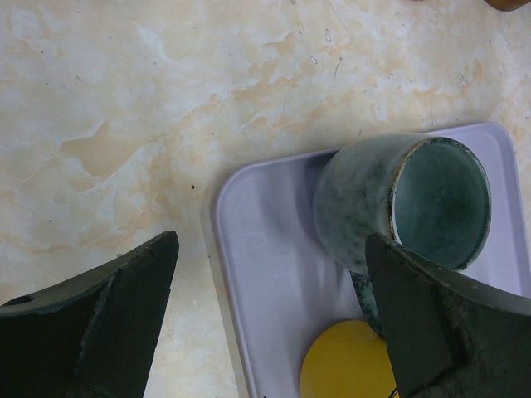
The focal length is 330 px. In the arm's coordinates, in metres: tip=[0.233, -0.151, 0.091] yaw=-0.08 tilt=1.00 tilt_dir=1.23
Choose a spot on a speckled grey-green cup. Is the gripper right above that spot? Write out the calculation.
Speckled grey-green cup: pixel (413, 188)
Spot straight below the gripper: (231, 236)
Gap right in the picture ~ 0.128 m
Gap up in the picture ~ 0.034 m
Picture right, in the arm's axes = (cos(yaw), sin(yaw)) = (cos(-0.08), sin(-0.08)) = (0.997, -0.080)
Picture up, in the arm's axes = (-sin(yaw), cos(yaw)) = (0.080, 0.997)
Move = gap right * picture right + gap up * picture up = 0.128 * (0.997, -0.080) + 0.034 * (0.080, 0.997) = (0.130, 0.024) m
Target = tip + move = (0.233, -0.151) + (0.130, 0.024) = (0.363, -0.127) m
Length of the move = sqrt(0.130**2 + 0.024**2) = 0.132 m
Lined up (within 0.02 m)? 0.132 >= 0.02, so no
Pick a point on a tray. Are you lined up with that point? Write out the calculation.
Tray: pixel (290, 292)
Spot straight below the gripper: (231, 236)
Gap right in the picture ~ 0.045 m
Gap up in the picture ~ -0.041 m
Picture right, in the arm's axes = (cos(yaw), sin(yaw)) = (cos(-0.08), sin(-0.08)) = (0.997, -0.080)
Picture up, in the arm's axes = (-sin(yaw), cos(yaw)) = (0.080, 0.997)
Move = gap right * picture right + gap up * picture up = 0.045 * (0.997, -0.080) + (-0.041) * (0.080, 0.997) = (0.042, -0.044) m
Target = tip + move = (0.233, -0.151) + (0.042, -0.044) = (0.275, -0.195) m
Length of the move = sqrt(0.042**2 + (-0.044)**2) = 0.061 m
Lined up (within 0.02 m)? 0.061 >= 0.02, so no
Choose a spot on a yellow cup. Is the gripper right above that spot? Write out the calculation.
Yellow cup: pixel (347, 365)
Spot straight below the gripper: (231, 236)
Gap right in the picture ~ 0.063 m
Gap up in the picture ~ -0.078 m
Picture right, in the arm's axes = (cos(yaw), sin(yaw)) = (cos(-0.08), sin(-0.08)) = (0.997, -0.080)
Picture up, in the arm's axes = (-sin(yaw), cos(yaw)) = (0.080, 0.997)
Move = gap right * picture right + gap up * picture up = 0.063 * (0.997, -0.080) + (-0.078) * (0.080, 0.997) = (0.057, -0.083) m
Target = tip + move = (0.233, -0.151) + (0.057, -0.083) = (0.290, -0.234) m
Length of the move = sqrt(0.057**2 + (-0.083)**2) = 0.101 m
Lined up (within 0.02 m)? 0.101 >= 0.02, so no
